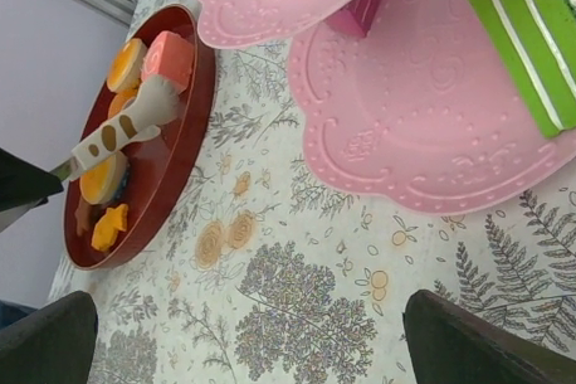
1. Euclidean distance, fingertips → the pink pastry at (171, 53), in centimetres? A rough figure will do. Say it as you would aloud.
Forty-four centimetres.
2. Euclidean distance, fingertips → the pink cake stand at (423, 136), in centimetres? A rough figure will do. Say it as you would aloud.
Eighteen centimetres.
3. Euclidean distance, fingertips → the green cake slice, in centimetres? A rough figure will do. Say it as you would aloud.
Sixteen centimetres.
